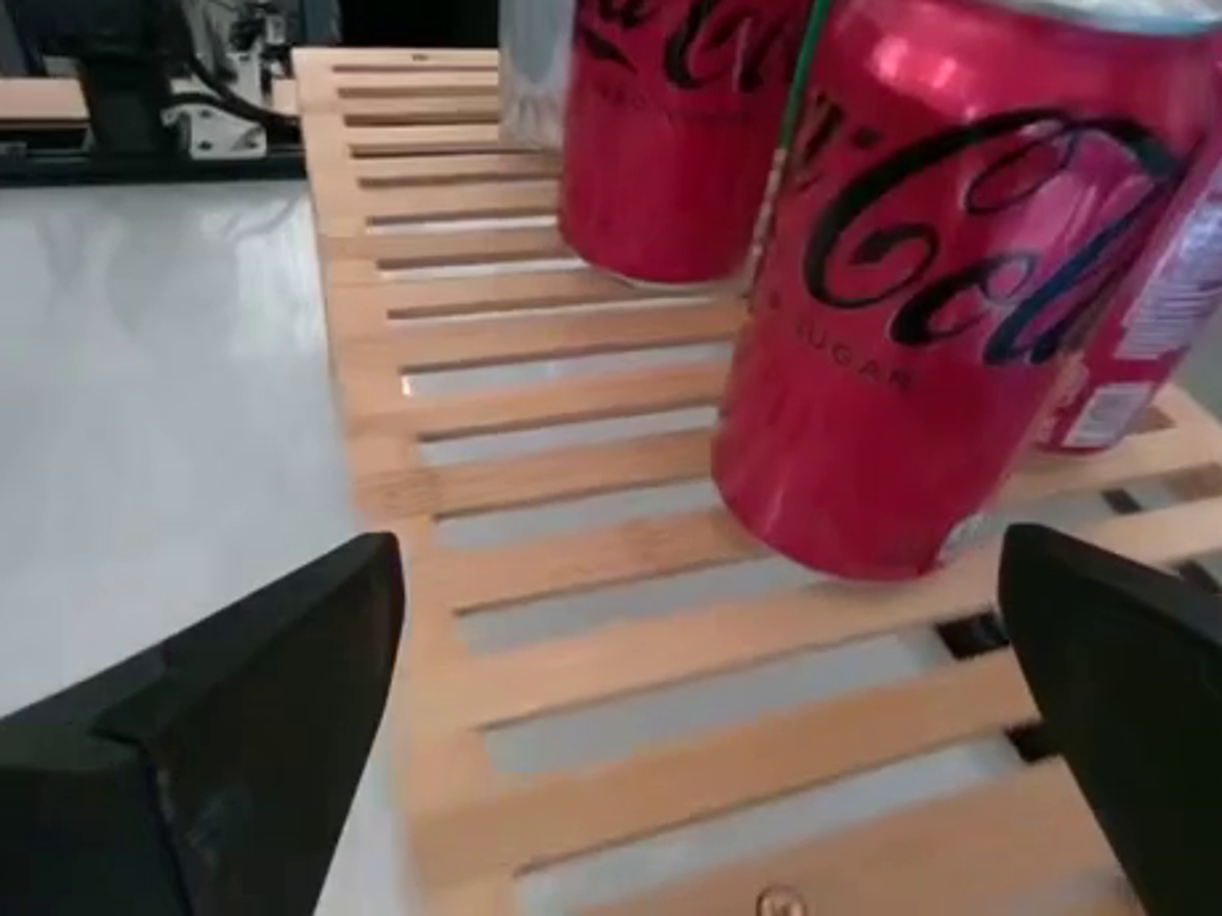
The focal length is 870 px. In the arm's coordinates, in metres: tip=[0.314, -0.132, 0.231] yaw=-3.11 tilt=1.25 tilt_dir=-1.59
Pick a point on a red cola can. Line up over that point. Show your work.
Red cola can: pixel (1007, 107)
Going straight down, the gripper lands at: (633, 837)
Error right in the image ≈ 0.042 m
Error up in the image ≈ 0.058 m
Image right, in the arm's axes = (cos(yaw), sin(yaw)) = (cos(-3.11), sin(-3.11)) = (-1.000, -0.032)
Image up, in the arm's axes = (-sin(yaw), cos(yaw)) = (0.032, -1.000)
Move = error right × image right + error up × image up = 0.042 × (-1.000, -0.032) + 0.058 × (0.032, -1.000) = (-0.040, -0.059) m
Goal = tip + move = (0.314, -0.132) + (-0.040, -0.059) = (0.274, -0.191) m
Length of the move = √((-0.040)² + (-0.059)²) = 0.071 m
Already lined up (within 0.02 m)? 0.071 ≥ 0.02, so no
